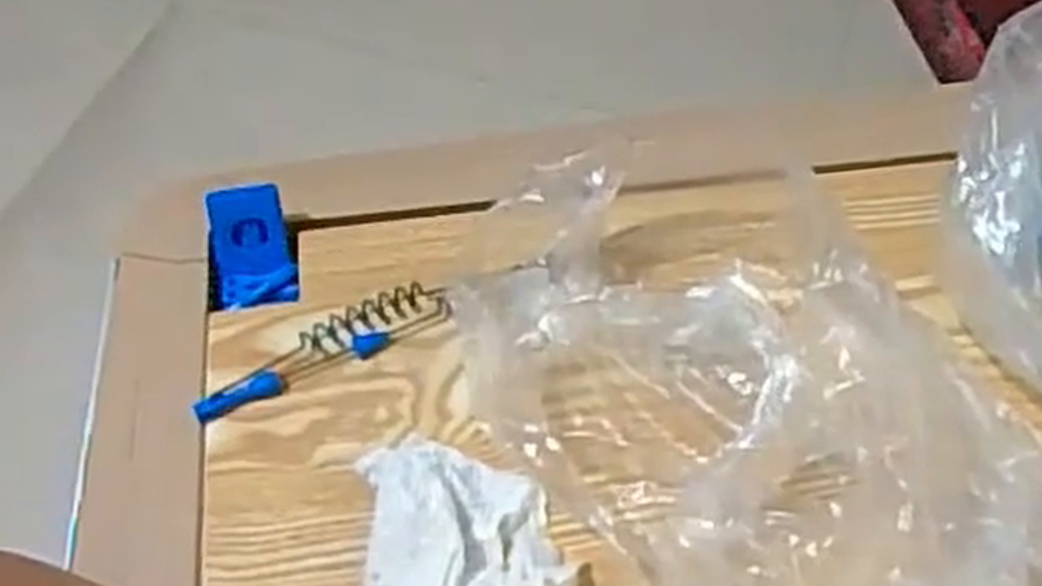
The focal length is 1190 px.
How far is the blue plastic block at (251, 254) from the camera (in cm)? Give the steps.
Edges: (251, 184), (251, 307)
Physical size ≈ 5.9 cm
Size in pixels = 307 − 184 = 123 px
Depth = focal length × physical size ÷ size in pixels = 1190 × 5.9 ÷ 123 = 57.1 cm
